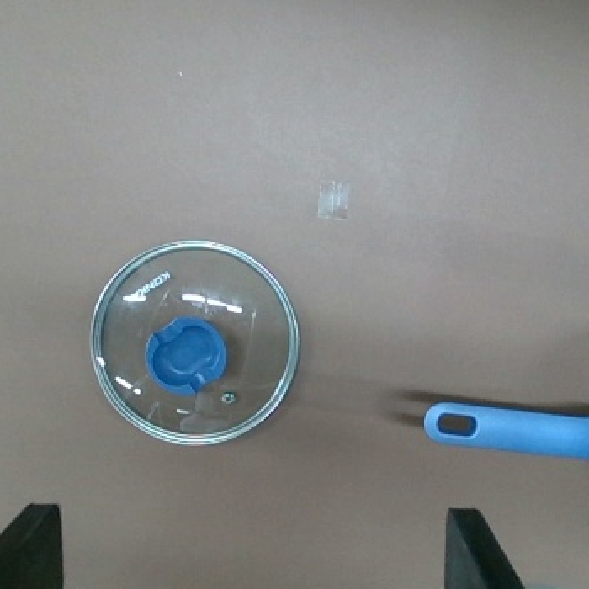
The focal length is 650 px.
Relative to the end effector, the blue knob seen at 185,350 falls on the left.
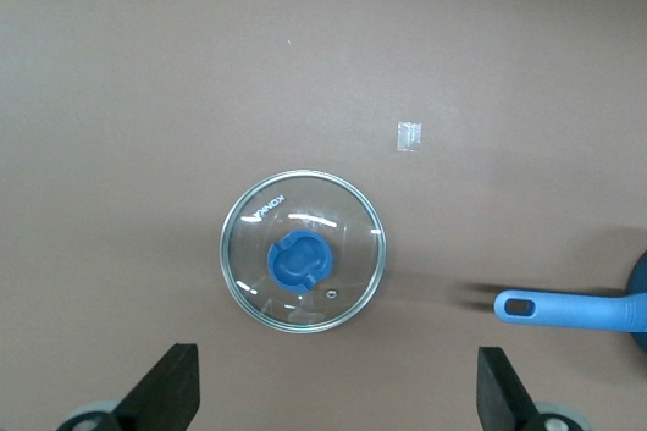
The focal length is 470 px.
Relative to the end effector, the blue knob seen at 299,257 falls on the left.
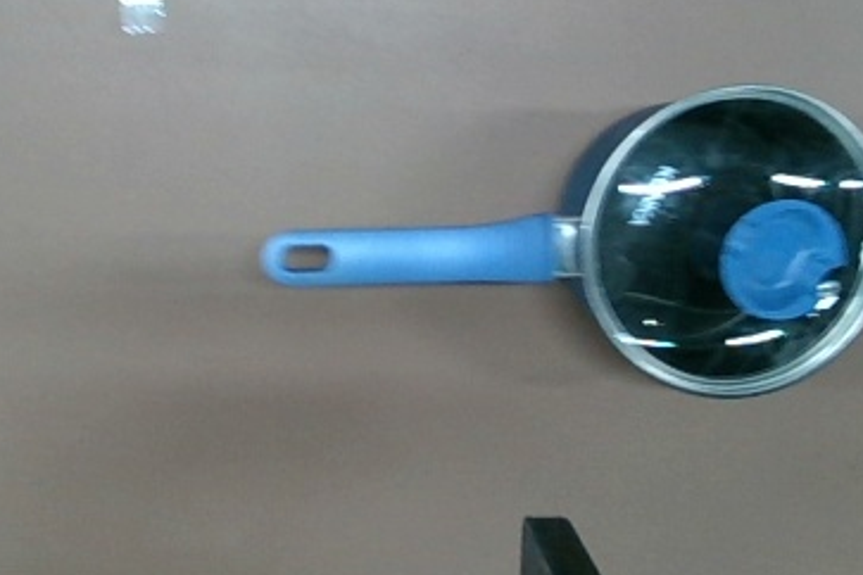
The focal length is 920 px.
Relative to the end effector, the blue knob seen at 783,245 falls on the right.
